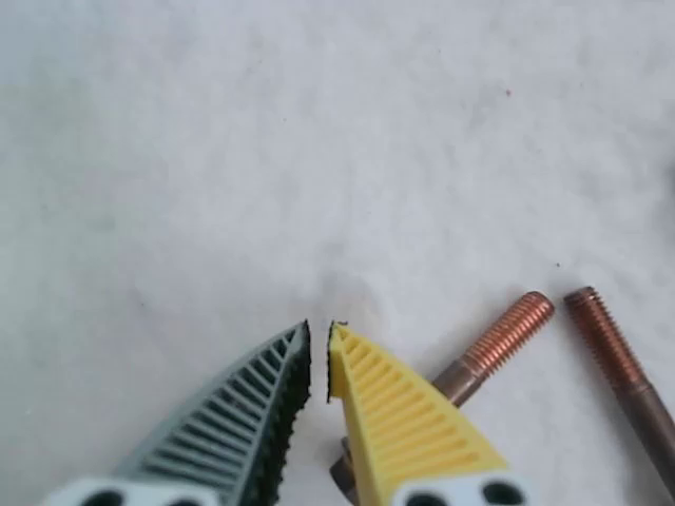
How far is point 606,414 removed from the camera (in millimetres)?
154

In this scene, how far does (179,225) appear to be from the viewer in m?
0.16

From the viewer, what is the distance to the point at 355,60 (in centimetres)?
16.9

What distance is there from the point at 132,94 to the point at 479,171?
0.12m

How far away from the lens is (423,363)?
0.513 ft

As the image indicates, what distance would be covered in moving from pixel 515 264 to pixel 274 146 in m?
0.09

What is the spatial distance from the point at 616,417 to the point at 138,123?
0.19m

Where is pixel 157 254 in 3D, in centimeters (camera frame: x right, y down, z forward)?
(-6.2, 0.0, 16.2)

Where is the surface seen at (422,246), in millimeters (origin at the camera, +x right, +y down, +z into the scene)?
(29, -3, 163)

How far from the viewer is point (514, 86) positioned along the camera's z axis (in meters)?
0.17

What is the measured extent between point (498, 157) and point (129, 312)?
13.8cm

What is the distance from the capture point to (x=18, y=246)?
165mm

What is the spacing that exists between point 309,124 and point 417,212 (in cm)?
4.8

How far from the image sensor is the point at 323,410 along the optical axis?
15.4cm

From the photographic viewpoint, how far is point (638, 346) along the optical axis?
0.16 m

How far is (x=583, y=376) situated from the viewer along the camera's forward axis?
156 mm

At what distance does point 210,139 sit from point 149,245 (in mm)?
42

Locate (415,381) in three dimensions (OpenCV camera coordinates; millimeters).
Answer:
(18, 29, 110)
